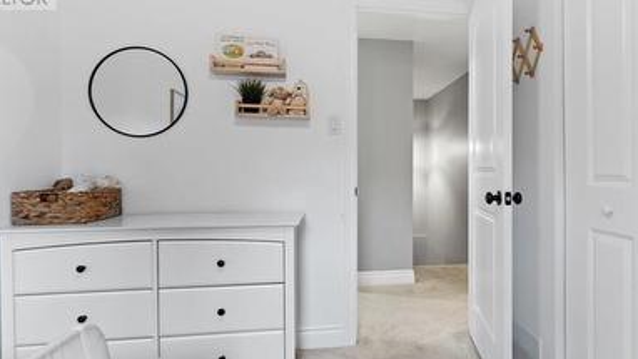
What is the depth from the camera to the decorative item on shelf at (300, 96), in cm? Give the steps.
Edge pixels: (299, 80), (298, 116)
True size across the view ≈ 21.2 cm
Size in pixels = sqrt((299 - 298)^2 + (116 - 80)^2) = 36 px
Focal length ≈ 380 px
Depth = focal length * true size / size in pixels = 380 * 21.2 / 36 = 223.8 cm
